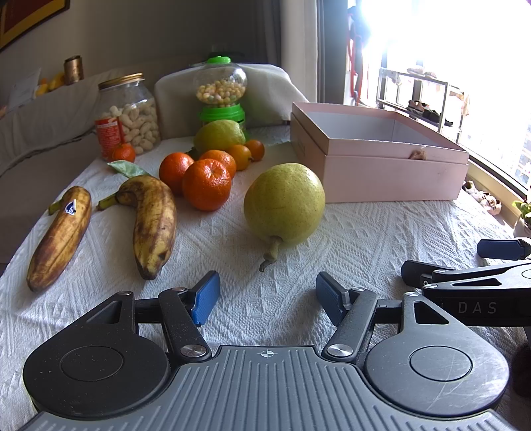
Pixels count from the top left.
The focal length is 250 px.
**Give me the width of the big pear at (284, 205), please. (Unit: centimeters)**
The span of the big pear at (284, 205) from edge to edge is 6.3 cm.

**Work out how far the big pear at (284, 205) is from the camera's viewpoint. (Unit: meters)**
The distance from the camera to the big pear at (284, 205) is 0.164 m.

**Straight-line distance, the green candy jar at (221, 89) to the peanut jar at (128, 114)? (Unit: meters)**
The distance of the green candy jar at (221, 89) from the peanut jar at (128, 114) is about 0.162 m.

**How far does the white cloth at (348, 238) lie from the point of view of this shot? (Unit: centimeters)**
Along the camera's viewing axis, the white cloth at (348, 238) is 20.4 cm out.

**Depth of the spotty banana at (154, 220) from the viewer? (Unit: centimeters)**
Along the camera's viewing axis, the spotty banana at (154, 220) is 17.6 cm out.

